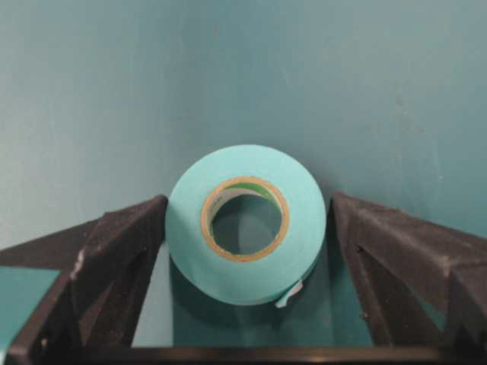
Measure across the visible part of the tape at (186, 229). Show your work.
Real size: about 5.4 cm
Edge pixels: (245, 145), (245, 306)
Apparent size = 306 - 145 = 161 px
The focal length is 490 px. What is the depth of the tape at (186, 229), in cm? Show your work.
Depth = focal length * real size / apparent size = 490 * 5.4 / 161 = 16.4 cm
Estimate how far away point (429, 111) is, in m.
0.182
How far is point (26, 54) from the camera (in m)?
0.213
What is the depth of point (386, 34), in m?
0.195
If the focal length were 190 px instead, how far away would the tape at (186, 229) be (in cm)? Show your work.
Depth = focal length * real size / apparent size = 190 * 5.4 / 161 = 6.4 cm
